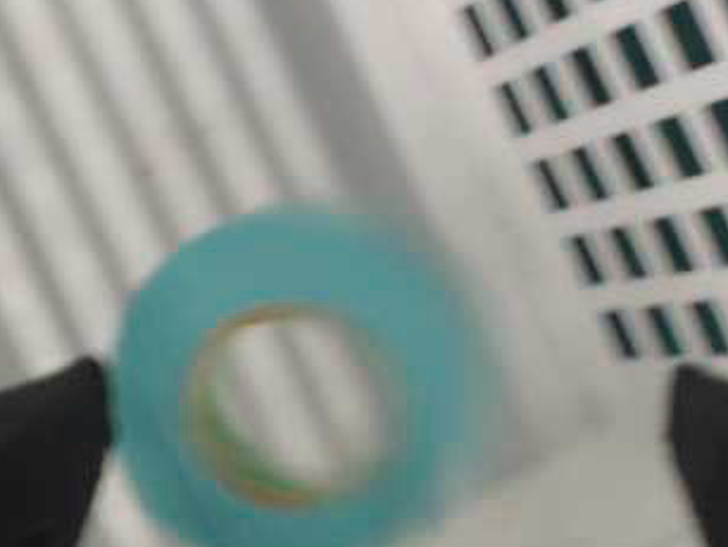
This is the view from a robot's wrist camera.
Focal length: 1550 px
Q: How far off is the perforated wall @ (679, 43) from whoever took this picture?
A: ~23.7 cm
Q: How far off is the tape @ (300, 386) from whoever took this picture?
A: ~30.1 cm
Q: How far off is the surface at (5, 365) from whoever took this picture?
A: ~28.8 cm
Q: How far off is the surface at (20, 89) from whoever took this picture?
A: ~29.1 cm
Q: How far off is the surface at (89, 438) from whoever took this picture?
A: ~15.1 cm
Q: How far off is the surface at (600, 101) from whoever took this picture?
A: ~26.7 cm
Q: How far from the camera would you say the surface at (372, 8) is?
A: ~30.7 cm
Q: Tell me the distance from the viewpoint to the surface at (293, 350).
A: ~30.1 cm
